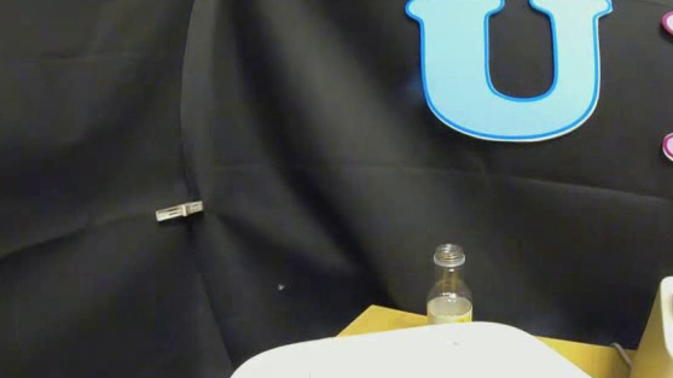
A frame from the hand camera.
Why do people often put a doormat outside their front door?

To wipe dirt off shoes

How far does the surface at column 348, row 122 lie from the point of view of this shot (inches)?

25.9 inches

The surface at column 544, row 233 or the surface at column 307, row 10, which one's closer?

the surface at column 544, row 233

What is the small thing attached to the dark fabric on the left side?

A clothespin-like clip

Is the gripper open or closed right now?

Can't tell; no fingers are clearly visible

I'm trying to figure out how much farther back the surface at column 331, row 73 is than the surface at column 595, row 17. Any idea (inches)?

9.2 inches

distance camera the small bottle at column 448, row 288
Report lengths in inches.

17.1 inches

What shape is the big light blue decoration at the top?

It is shaped like a capital letter U.

